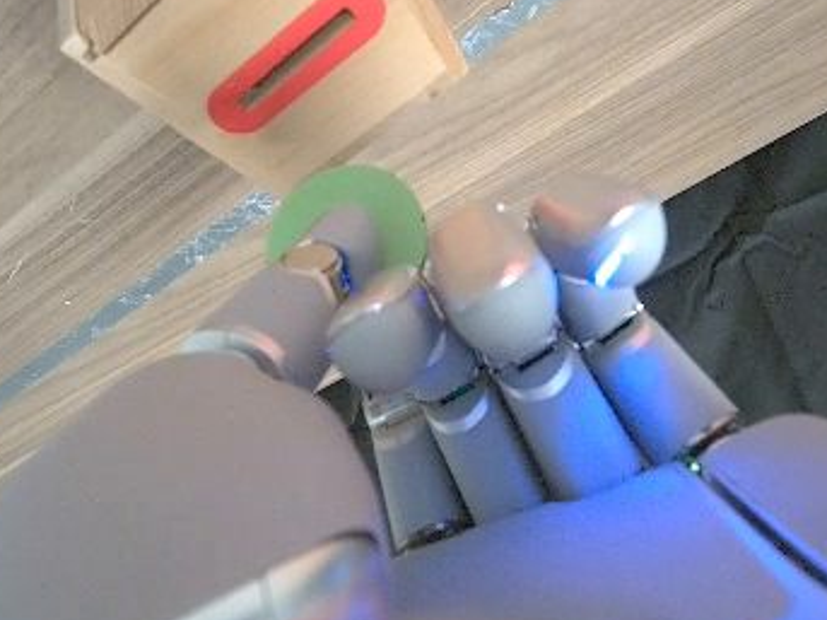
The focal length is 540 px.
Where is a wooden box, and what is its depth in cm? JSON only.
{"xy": [254, 20], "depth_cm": 14.9}
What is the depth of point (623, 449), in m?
0.09
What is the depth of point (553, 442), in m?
0.10
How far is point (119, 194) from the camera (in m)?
0.29
